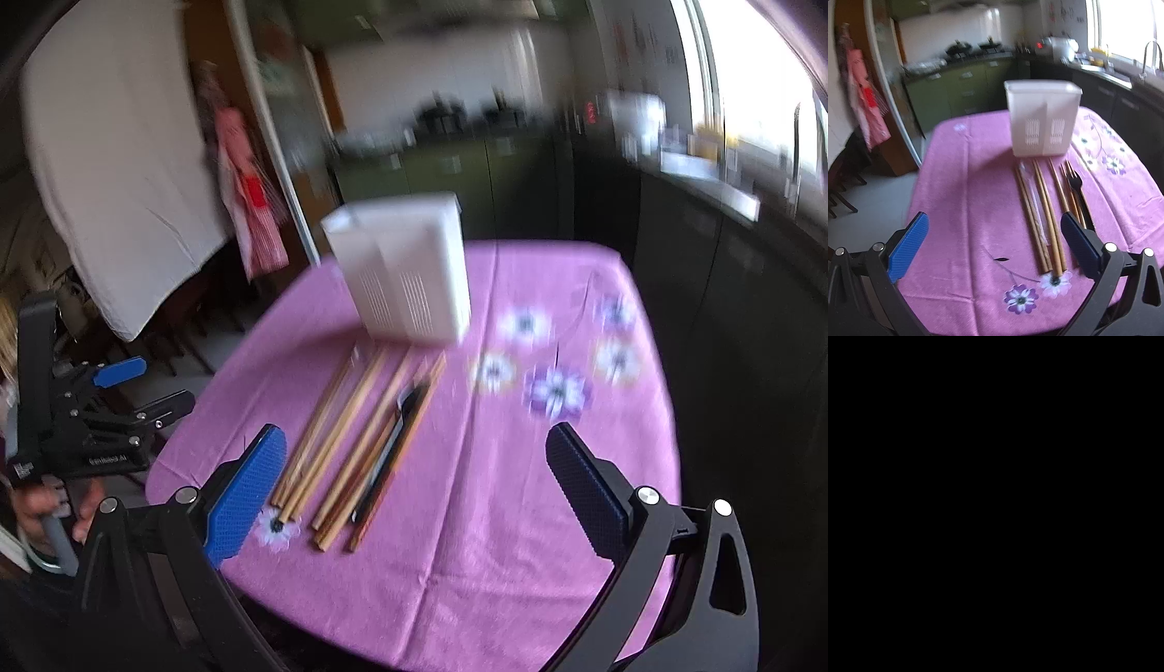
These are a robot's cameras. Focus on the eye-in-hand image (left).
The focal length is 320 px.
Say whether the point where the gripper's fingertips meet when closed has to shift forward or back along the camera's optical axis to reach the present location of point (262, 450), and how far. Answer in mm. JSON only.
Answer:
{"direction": "back", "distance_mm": 34}

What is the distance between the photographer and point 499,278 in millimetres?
466

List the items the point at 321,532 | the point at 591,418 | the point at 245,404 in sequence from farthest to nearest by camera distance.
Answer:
1. the point at 245,404
2. the point at 591,418
3. the point at 321,532

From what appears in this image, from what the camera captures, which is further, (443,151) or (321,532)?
(443,151)

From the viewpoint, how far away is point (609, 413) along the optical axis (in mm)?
253

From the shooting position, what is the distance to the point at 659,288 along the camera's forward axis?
31.52 inches

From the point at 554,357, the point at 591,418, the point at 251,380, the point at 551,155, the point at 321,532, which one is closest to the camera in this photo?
the point at 321,532

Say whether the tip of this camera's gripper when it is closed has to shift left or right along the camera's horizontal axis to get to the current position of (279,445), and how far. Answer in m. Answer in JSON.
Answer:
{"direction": "left", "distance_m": 0.051}

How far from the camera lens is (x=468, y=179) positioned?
5.318 feet

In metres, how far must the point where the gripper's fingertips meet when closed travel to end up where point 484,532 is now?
0.142

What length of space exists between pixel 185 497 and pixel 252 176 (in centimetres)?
140.3

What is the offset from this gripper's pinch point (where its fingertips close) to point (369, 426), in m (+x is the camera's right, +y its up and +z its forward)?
(-0.042, -0.047, 0.175)

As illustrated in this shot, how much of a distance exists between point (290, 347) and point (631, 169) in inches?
45.19

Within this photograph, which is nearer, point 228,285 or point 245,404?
point 245,404

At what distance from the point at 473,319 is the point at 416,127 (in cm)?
204.4

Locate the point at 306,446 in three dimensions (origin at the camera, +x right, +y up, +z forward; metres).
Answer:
(-0.107, -0.107, 0.301)

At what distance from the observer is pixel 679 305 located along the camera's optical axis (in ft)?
2.298

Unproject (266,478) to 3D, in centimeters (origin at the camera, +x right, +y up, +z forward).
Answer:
(-5.0, -4.8, 9.5)

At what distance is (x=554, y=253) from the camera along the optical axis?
0.495m

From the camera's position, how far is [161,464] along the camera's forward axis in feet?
1.001

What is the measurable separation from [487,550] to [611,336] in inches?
10.73

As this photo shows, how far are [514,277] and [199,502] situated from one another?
470 millimetres

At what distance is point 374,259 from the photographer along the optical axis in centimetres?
32.8

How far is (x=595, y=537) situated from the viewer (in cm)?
6.8

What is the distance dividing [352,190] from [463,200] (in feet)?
2.147

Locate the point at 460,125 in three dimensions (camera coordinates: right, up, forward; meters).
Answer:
(0.311, 1.362, 1.666)

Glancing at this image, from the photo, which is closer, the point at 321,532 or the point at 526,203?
the point at 321,532
